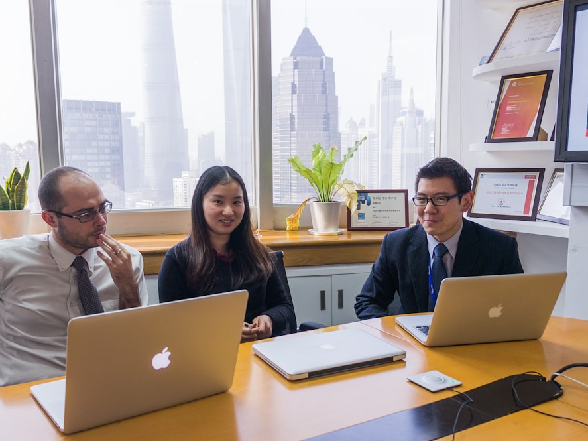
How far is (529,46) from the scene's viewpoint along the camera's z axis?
8.92 ft

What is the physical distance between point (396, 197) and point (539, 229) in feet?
2.76

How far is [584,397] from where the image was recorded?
3.93 feet

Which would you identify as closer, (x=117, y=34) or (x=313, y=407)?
(x=313, y=407)

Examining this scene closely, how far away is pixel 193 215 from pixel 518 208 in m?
1.73

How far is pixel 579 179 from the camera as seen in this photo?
221cm

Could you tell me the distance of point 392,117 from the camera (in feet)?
10.9

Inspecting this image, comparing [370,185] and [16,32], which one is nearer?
[16,32]

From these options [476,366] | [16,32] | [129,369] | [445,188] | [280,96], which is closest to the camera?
[129,369]

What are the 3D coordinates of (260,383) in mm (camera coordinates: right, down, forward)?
(-81, 398, 1281)

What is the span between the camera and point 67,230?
1762 mm

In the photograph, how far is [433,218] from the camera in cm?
206

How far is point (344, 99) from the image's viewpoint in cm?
324

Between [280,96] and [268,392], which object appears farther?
[280,96]

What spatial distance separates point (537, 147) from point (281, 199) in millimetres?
1433

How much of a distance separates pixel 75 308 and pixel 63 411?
75cm

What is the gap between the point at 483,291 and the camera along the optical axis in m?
1.43

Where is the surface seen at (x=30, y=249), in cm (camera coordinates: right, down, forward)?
(-88, 10, 176)

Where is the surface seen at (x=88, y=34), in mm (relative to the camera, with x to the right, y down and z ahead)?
(-1060, -958, 2721)

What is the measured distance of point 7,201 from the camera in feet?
8.00

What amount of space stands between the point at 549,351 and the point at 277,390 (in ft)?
2.68

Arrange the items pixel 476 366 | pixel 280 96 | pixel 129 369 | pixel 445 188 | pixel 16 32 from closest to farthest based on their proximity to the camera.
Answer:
pixel 129 369, pixel 476 366, pixel 445 188, pixel 16 32, pixel 280 96

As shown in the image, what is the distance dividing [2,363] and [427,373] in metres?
1.30
